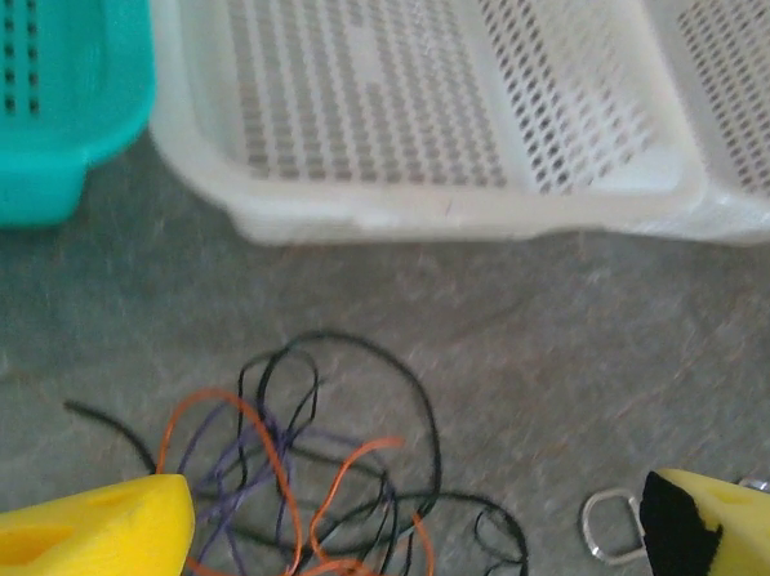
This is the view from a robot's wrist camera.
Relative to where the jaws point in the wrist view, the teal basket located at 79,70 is 7.1 centimeters up.
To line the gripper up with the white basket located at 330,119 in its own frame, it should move 5.1 centimeters left and 4.3 centimeters up.
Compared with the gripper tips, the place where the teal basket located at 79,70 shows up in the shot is higher.
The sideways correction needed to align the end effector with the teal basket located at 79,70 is 16.5 centimeters left.
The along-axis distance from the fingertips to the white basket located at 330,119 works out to 25.7 centimeters.
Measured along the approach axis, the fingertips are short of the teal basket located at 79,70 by 20.1 centimeters.
